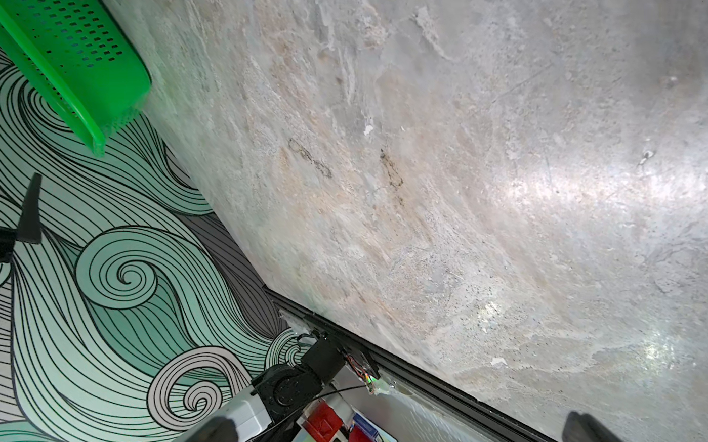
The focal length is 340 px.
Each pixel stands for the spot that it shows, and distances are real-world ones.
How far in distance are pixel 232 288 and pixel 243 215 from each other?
29.1cm

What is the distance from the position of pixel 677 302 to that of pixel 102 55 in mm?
568

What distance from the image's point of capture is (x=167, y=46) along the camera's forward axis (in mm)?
374

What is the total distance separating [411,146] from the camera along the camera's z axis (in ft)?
0.654

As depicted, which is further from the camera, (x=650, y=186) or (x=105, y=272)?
(x=105, y=272)

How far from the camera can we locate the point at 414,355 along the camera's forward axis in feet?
1.260

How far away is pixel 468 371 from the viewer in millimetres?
310

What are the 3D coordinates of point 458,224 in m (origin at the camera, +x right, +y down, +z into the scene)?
(0.066, 0.002, 0.207)

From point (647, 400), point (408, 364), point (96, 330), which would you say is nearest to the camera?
point (647, 400)

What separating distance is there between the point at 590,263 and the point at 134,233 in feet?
2.516

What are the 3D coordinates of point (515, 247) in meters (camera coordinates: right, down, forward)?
(0.092, 0.014, 0.183)

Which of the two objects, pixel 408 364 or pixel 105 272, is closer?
pixel 408 364

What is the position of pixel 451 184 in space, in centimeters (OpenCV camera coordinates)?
(5.7, -1.9, 19.3)

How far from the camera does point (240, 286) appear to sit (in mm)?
795

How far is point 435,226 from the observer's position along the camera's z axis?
0.224 meters

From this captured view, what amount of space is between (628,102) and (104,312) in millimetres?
826

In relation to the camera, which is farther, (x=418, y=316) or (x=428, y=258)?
(x=418, y=316)

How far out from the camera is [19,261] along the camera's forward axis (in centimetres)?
63.7

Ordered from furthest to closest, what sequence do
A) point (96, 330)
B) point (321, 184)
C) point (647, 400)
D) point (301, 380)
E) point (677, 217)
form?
point (96, 330), point (301, 380), point (321, 184), point (647, 400), point (677, 217)

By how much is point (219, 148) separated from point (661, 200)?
0.433 meters

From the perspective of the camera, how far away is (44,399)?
65.2cm

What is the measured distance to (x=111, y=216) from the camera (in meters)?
0.691

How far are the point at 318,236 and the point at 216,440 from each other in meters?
0.290
